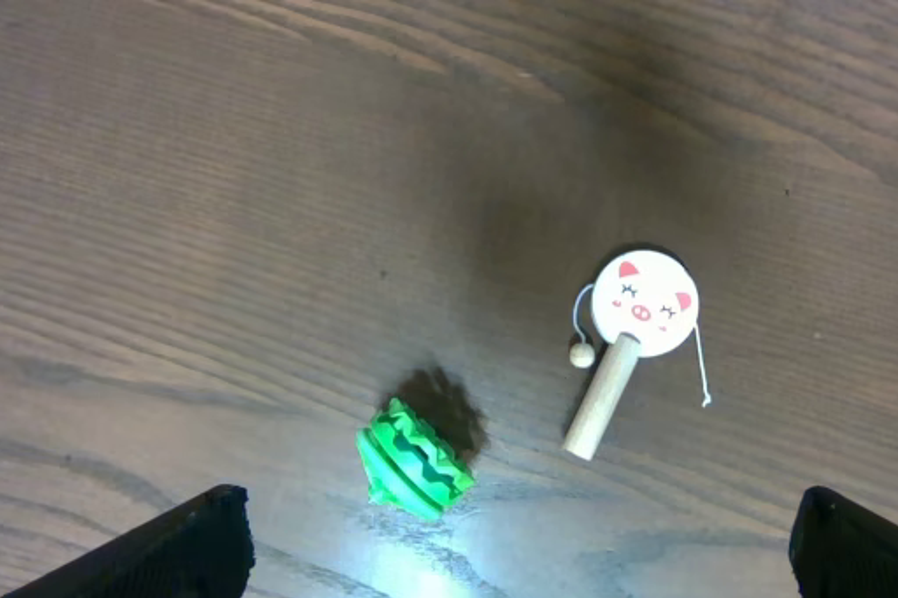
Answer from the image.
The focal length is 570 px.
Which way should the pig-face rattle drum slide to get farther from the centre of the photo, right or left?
right
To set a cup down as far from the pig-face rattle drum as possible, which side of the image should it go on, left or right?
left
